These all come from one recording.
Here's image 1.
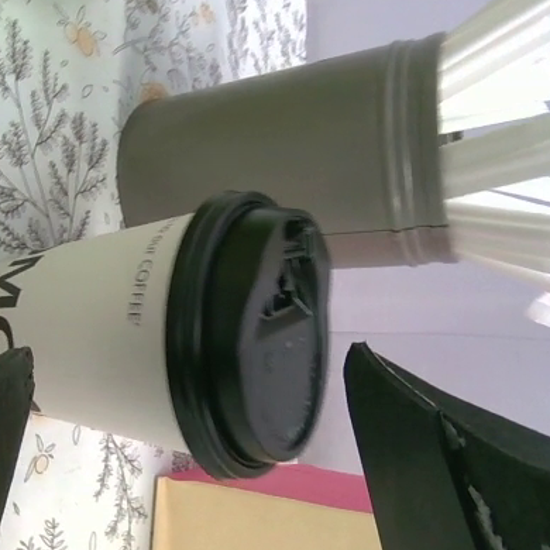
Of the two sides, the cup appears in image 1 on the left.
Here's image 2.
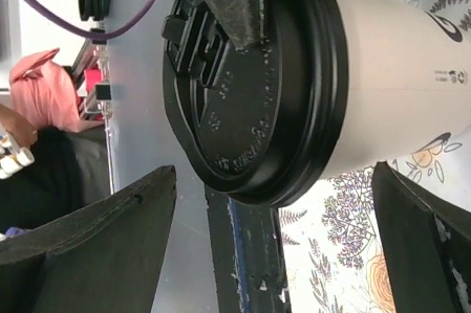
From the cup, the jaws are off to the left as seen in the photo.
